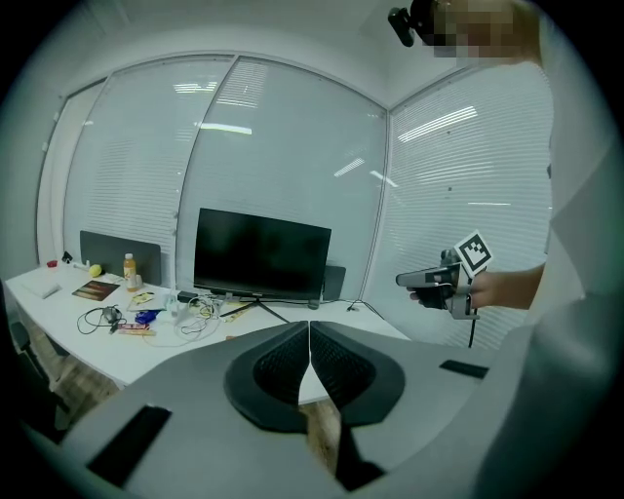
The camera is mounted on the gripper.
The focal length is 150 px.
Does the gap between the lens and the spot at <313, 311> exceed 1000 mm?
No

How far are the spot at <334, 118> and the spot at <448, 263> from each other? Use mm.
1095 mm

How far off is the spot at <448, 263> from whoever took this picture? Use mm.
230 mm

I'd like the distance from the camera to the spot at <356, 286>. Use mm.
1053 mm

Give me the depth of the spot at <334, 118>. Use mm.
801 mm

distance camera the spot at <291, 181>
Use mm.
787 mm

How far away does the spot at <373, 126> sit from the point where this was shot? Use mm.
908 mm

Find the depth of the spot at <359, 191>. Use mm.
942 mm

